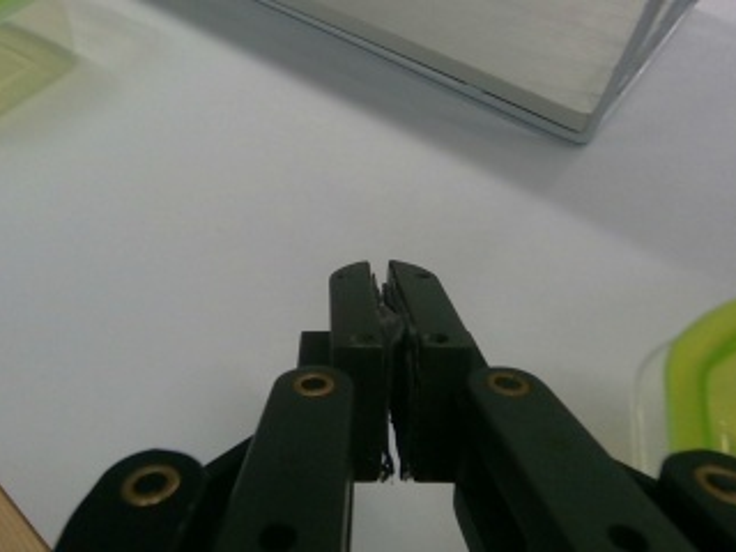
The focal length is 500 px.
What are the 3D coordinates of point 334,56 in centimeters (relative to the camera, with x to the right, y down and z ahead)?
(-1.8, -11.9, 26.9)

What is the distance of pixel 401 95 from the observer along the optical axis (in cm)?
25.3

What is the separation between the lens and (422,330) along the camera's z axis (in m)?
0.081

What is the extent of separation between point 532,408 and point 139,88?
0.849 feet

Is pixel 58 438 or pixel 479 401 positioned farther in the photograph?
pixel 58 438

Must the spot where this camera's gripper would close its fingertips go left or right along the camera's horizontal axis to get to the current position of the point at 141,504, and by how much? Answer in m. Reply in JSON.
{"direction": "left", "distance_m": 0.026}

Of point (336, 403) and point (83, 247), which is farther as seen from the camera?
point (83, 247)

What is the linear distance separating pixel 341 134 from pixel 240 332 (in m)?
0.110

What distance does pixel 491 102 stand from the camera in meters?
0.246

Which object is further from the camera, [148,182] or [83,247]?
[148,182]

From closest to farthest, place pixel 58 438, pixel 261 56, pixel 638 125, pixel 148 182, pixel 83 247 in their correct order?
pixel 58 438 → pixel 83 247 → pixel 148 182 → pixel 638 125 → pixel 261 56

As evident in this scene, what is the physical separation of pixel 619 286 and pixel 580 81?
0.345 feet

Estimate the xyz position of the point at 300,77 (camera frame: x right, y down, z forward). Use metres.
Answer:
(-0.036, -0.104, 0.259)

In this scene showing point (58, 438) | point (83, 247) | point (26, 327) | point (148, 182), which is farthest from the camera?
point (148, 182)

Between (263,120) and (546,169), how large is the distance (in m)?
0.133

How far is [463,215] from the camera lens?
0.211 metres

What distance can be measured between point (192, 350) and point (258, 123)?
121mm

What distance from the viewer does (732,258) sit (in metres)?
0.204

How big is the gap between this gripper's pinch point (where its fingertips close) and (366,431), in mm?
39

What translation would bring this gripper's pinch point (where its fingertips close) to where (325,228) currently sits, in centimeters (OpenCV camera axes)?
(-1.9, -2.6, 9.1)

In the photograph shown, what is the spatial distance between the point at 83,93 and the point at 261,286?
0.158m

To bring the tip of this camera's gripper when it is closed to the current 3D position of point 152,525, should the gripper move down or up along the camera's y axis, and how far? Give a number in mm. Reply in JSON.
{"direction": "down", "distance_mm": 19}

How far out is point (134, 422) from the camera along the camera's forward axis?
158mm

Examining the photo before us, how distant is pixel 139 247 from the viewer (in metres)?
0.196

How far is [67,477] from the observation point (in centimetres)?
14.8

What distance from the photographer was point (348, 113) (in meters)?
0.244

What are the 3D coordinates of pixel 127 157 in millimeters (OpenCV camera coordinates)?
(-111, -55, 224)
